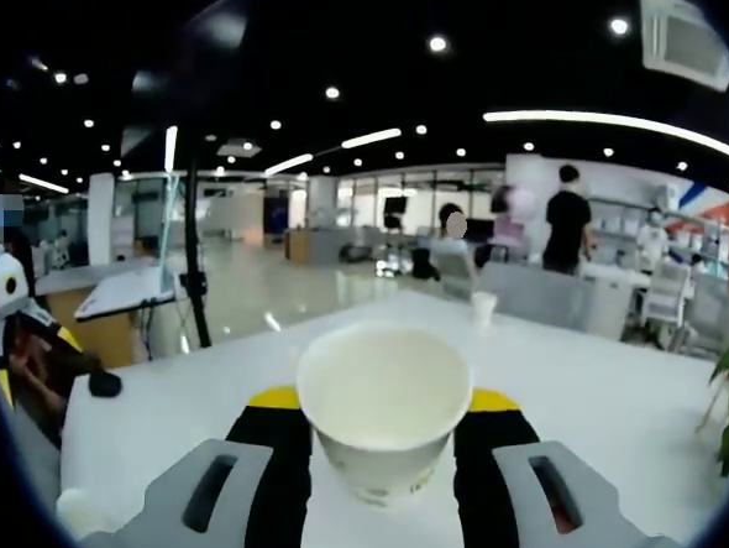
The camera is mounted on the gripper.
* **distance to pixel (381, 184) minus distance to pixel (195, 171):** 5.87 m.
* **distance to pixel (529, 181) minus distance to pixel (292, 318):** 1.28 m.
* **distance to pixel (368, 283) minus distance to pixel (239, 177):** -1.41 m.
